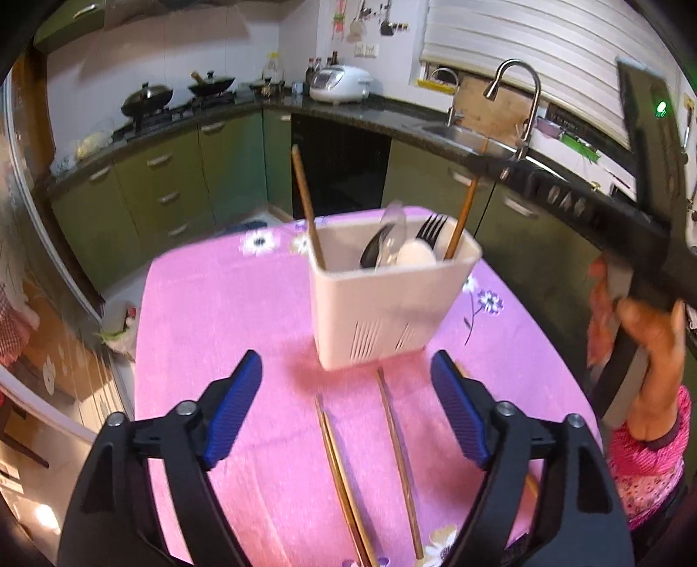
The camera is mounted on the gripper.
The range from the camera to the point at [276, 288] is 15 inches.
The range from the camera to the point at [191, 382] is 10 inches.
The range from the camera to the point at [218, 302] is 14 inches.
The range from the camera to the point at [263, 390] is 11 inches.
